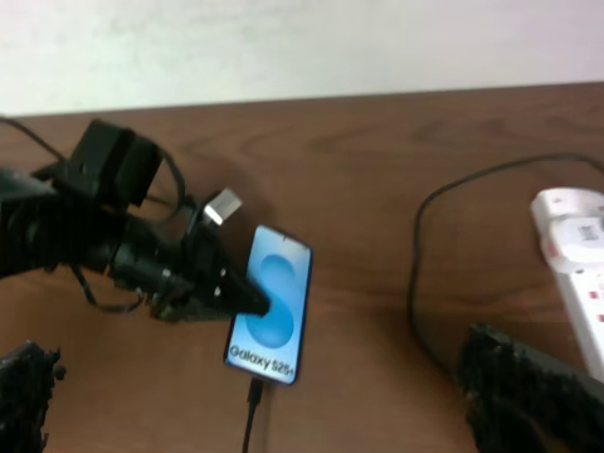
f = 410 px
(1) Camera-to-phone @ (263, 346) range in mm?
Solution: It's roughly 392 mm from the lens.
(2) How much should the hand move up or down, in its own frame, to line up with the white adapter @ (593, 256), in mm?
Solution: You'd move 104 mm down.
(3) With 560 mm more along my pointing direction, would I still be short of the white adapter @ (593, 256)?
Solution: no
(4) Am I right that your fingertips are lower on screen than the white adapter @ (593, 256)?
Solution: Yes.
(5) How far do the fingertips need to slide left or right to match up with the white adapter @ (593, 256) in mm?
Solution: Approximately 312 mm to the right.
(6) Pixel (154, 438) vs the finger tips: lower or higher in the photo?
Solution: In the photo, pixel (154, 438) appears lower than the finger tips.
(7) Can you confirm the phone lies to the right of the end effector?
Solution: yes
